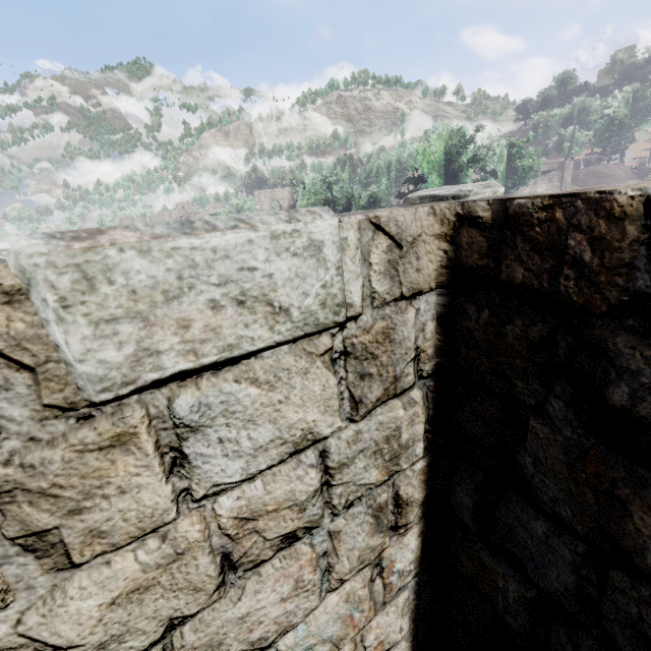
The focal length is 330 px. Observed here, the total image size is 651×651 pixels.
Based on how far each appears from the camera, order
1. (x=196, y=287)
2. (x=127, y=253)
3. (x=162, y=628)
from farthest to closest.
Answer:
(x=162, y=628) → (x=196, y=287) → (x=127, y=253)

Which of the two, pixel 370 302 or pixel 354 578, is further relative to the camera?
pixel 354 578

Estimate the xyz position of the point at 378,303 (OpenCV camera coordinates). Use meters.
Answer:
(0.20, -0.08, 1.20)

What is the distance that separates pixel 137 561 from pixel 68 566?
17cm

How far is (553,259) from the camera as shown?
1.01 m

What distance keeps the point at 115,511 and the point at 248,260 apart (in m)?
0.76

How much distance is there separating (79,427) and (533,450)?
4.85 feet

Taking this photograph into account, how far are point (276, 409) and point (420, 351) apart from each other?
0.68 meters

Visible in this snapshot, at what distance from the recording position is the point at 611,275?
2.96 feet

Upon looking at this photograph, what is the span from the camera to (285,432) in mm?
1113

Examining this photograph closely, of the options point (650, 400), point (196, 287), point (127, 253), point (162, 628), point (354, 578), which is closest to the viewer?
point (127, 253)

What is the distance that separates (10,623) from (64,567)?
0.16 metres

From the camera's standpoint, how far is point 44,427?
74 centimetres

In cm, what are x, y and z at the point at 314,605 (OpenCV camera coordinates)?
(-5, 123, 143)

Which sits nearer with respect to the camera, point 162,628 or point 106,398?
point 106,398

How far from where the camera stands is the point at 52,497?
2.57 ft

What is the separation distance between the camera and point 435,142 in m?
32.2

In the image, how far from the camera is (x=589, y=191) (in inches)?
35.6

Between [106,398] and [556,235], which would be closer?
[106,398]

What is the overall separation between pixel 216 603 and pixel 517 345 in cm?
140

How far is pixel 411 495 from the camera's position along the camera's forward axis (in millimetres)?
1634

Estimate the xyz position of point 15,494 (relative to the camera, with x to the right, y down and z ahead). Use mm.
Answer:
(-706, 386, 742)

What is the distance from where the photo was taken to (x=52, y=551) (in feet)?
2.66
